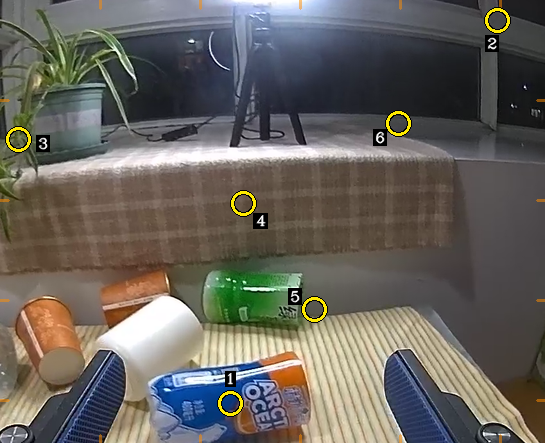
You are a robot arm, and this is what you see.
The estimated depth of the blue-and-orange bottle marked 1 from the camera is 26.1cm.
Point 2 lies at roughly 113.4cm from the camera.
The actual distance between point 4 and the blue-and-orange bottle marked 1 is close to 25.0cm.
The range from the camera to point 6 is 122.1cm.
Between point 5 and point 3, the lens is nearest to point 3.
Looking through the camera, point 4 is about 46.1cm away.
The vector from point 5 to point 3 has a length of 42.5cm.
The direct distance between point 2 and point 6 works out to 59.1cm.
